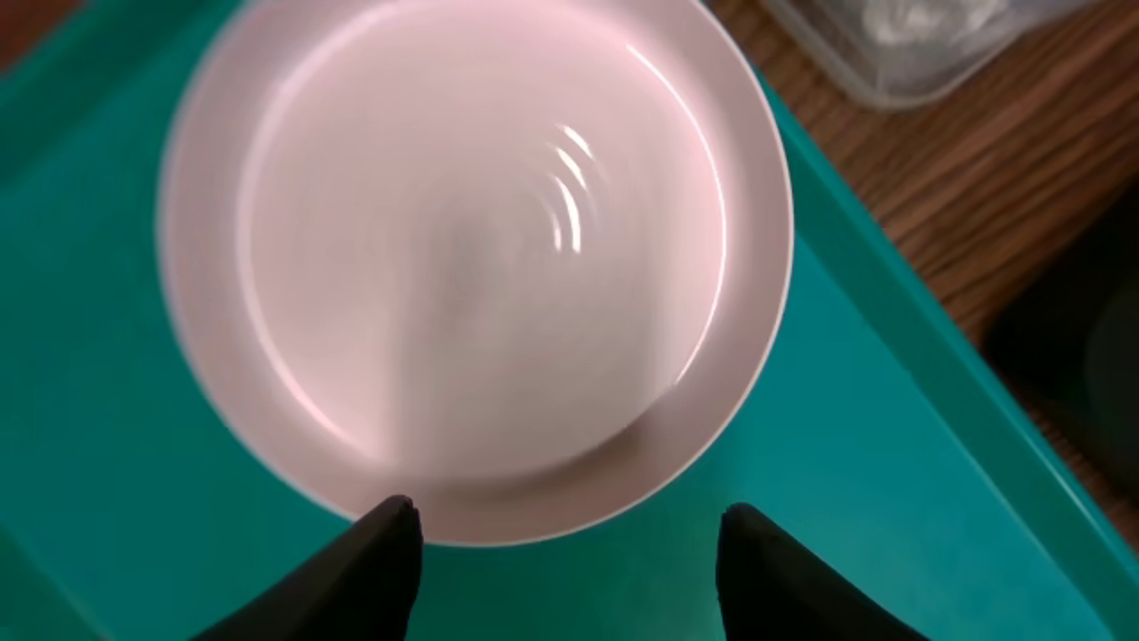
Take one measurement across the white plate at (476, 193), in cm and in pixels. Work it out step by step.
Physical span ≈ 19.0 cm
Edge pixels: (164, 272), (789, 272)
Apparent span = 789 - 164 = 625 px
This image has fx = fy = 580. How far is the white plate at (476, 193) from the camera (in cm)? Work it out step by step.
Distance from the camera = focal length * physical span / apparent span = 580 * 19.0 / 625 = 17.6 cm
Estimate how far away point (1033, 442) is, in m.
0.179
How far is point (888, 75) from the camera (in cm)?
18.2
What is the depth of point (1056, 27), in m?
0.186
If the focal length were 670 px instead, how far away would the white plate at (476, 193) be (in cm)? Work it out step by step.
Distance from the camera = focal length * physical span / apparent span = 670 * 19.0 / 625 = 20.4 cm
